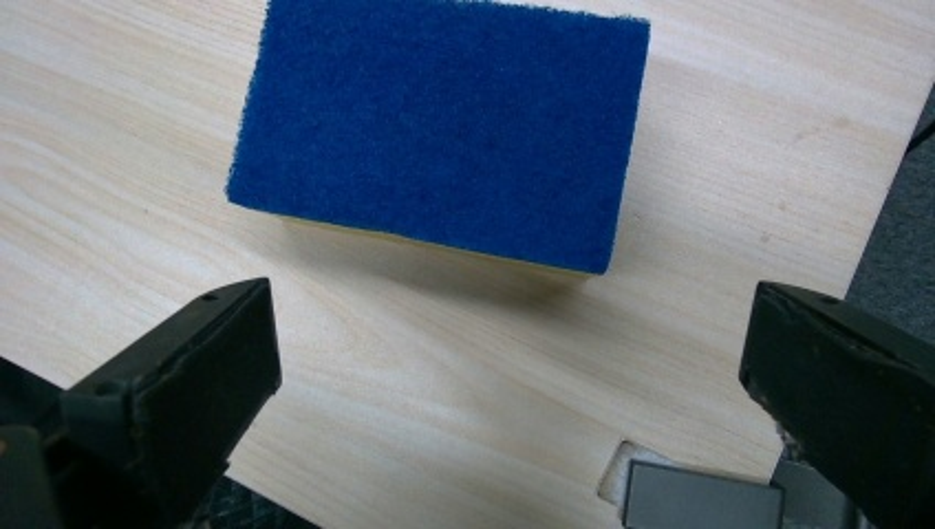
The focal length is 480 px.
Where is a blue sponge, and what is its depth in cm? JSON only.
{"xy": [442, 124], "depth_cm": 13.3}
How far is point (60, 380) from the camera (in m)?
0.180
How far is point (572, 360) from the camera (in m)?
0.156
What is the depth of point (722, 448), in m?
0.148
